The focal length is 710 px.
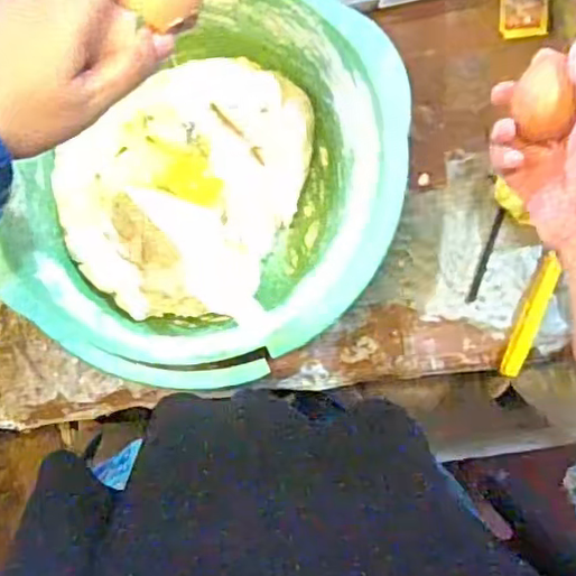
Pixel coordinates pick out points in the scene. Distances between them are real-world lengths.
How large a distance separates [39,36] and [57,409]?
0.380 meters

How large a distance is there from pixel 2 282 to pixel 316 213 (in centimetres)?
25.7

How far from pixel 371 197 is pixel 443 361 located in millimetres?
166

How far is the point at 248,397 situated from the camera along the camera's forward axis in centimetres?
68.8

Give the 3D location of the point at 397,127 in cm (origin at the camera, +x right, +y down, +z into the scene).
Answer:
(6.9, -10.7, 50.3)

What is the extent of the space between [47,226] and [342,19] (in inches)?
10.38

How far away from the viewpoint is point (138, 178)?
1.810 feet

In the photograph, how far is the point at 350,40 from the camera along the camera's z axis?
49.7cm

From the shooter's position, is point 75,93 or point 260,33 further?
point 260,33

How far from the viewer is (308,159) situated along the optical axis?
57.4cm

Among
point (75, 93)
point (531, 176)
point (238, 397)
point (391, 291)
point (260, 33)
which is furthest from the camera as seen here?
point (238, 397)

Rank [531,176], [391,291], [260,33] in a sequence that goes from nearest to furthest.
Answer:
1. [531,176]
2. [260,33]
3. [391,291]

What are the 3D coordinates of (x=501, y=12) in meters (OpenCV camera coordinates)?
(0.165, -0.219, 0.618)

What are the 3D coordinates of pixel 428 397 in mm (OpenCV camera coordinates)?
(195, 161, 1057)

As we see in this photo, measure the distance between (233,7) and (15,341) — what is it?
31.9 cm

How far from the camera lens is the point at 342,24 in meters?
0.498

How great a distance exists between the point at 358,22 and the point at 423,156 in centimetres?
14.6

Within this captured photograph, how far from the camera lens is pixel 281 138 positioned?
22.19 inches

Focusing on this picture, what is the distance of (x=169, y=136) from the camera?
0.553 m

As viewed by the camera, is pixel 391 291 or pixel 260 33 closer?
pixel 260 33

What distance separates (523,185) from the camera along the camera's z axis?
475mm

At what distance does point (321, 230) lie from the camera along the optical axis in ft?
1.929
